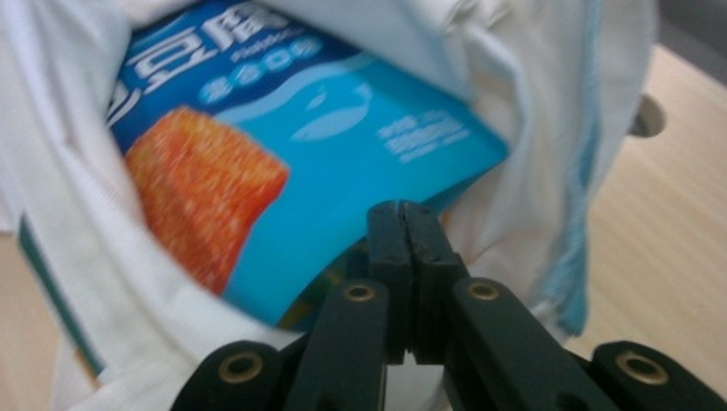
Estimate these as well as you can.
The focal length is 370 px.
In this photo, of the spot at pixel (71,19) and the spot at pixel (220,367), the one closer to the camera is the spot at pixel (220,367).
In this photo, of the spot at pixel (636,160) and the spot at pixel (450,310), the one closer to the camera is the spot at pixel (450,310).
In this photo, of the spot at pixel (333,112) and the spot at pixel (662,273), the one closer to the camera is the spot at pixel (333,112).
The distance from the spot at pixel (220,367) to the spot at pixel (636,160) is 29.7 cm.
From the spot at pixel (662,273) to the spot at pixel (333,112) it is 21.8 cm.
